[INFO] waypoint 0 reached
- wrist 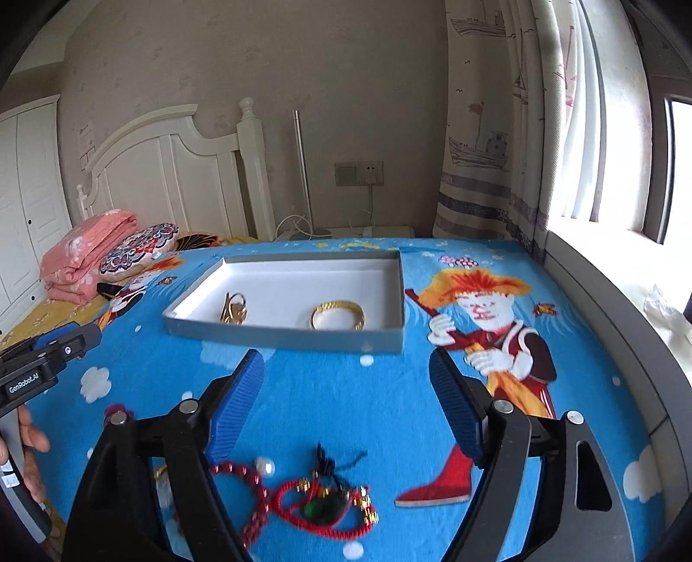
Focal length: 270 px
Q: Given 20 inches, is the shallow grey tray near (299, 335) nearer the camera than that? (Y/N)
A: Y
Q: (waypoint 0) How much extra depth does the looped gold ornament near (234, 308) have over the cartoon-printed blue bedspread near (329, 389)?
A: approximately 3.6 inches
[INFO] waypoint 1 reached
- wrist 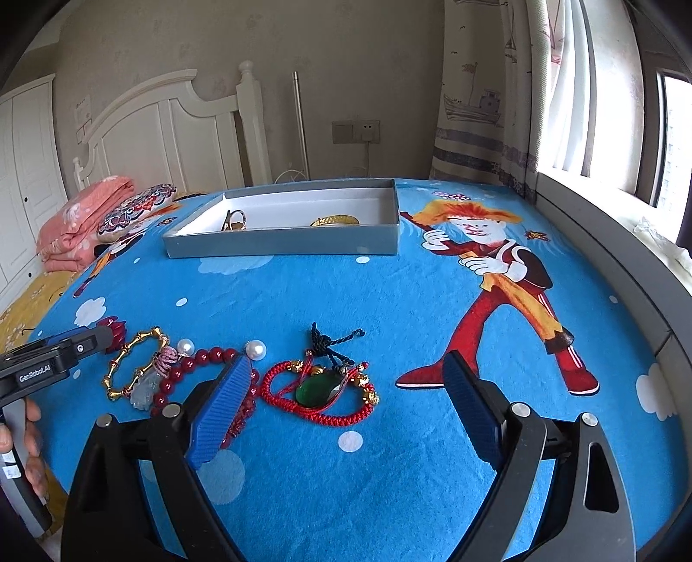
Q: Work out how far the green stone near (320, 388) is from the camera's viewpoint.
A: approximately 5.7 inches
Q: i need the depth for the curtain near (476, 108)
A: approximately 19.7 inches
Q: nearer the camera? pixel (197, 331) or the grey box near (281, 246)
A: pixel (197, 331)
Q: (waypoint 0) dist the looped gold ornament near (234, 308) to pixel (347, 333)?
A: approximately 6.3 inches
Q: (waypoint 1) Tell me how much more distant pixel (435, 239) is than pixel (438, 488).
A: approximately 7.4 inches
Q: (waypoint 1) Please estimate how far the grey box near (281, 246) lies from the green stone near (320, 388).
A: approximately 6.7 inches
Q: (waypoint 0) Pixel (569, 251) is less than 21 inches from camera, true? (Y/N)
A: Y
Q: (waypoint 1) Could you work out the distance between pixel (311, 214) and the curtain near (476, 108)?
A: approximately 20.7 inches
